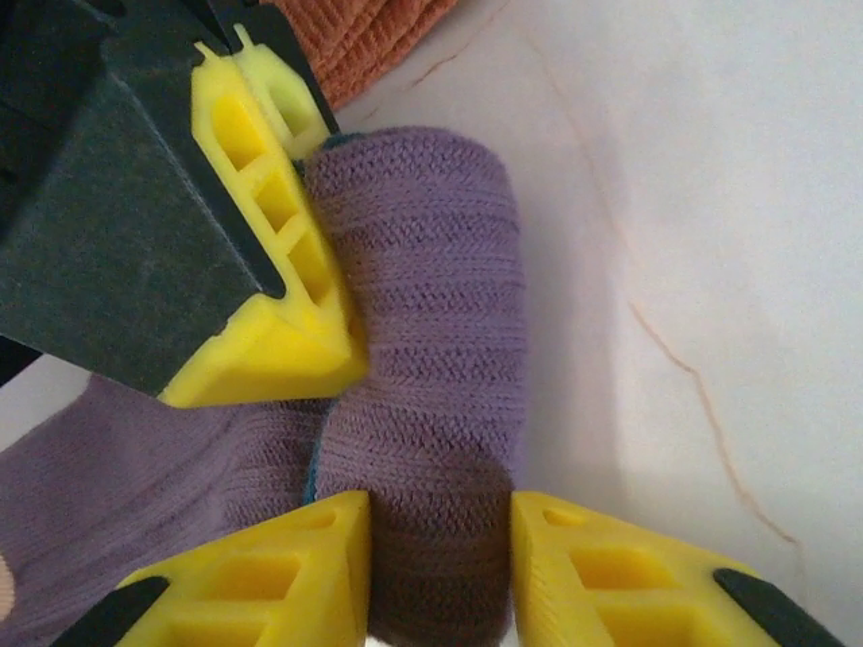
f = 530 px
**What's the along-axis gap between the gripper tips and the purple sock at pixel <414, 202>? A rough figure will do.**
Still 0.02 m.

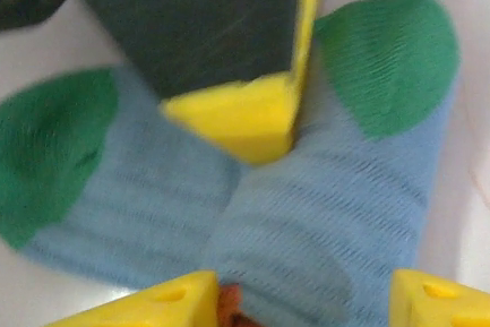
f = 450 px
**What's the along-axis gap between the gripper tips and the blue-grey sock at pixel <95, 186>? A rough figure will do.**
Still 0.06 m.

